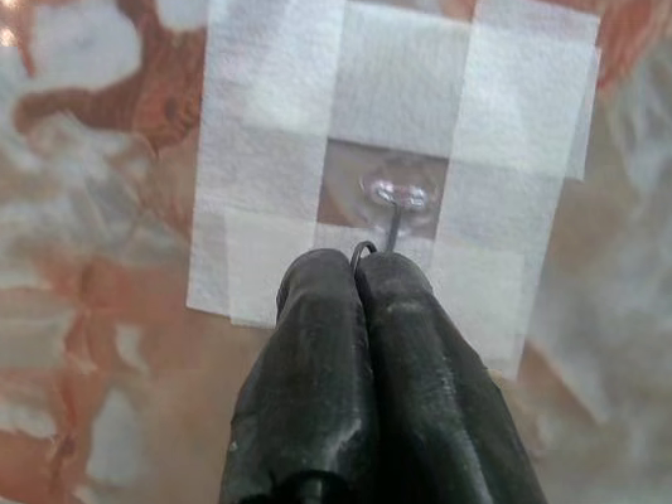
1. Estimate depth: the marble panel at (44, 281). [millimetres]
Roughly 141 mm from the viewpoint.
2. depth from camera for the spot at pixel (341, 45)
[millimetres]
About 131 mm from the camera.
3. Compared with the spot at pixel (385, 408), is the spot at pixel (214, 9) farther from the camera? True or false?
True
